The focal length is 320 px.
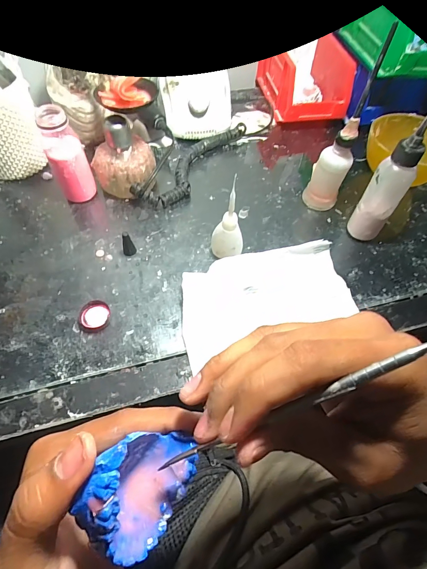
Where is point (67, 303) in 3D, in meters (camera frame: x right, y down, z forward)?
(-0.153, 0.020, 0.339)

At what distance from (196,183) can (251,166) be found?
8.7 centimetres

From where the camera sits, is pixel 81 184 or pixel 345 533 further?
pixel 81 184

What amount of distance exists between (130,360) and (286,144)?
396mm

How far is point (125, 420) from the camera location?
17.8 centimetres

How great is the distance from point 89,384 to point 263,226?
0.27 metres

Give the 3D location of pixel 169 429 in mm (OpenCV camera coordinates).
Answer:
(-24, 80, 178)

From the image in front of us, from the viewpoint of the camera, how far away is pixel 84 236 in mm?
385

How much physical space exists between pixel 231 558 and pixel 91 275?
28.7 centimetres

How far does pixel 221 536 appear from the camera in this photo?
0.834 ft

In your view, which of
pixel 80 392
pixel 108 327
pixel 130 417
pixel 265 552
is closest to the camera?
pixel 130 417

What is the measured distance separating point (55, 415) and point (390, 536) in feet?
0.91

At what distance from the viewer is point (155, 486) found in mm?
171

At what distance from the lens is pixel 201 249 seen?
383 mm

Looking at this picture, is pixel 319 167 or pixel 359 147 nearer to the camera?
pixel 319 167

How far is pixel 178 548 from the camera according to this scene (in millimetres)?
263

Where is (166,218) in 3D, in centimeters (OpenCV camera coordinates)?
(-5.9, -8.4, 40.8)

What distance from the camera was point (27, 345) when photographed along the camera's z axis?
0.31 meters

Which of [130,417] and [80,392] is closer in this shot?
[130,417]

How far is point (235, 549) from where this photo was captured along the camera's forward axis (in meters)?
0.25

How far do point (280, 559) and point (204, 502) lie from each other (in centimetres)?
7.6

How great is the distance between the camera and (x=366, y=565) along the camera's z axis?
0.700 ft

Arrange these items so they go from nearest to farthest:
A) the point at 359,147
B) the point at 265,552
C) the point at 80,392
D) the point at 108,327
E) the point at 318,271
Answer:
the point at 265,552 < the point at 80,392 < the point at 108,327 < the point at 318,271 < the point at 359,147
